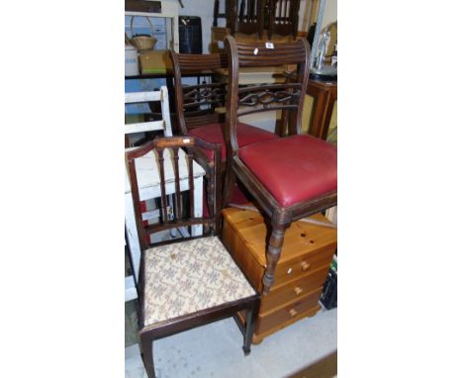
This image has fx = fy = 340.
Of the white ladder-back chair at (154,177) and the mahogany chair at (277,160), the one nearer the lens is the mahogany chair.
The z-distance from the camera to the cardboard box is 8.8 feet.
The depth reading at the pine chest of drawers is 4.6 feet.
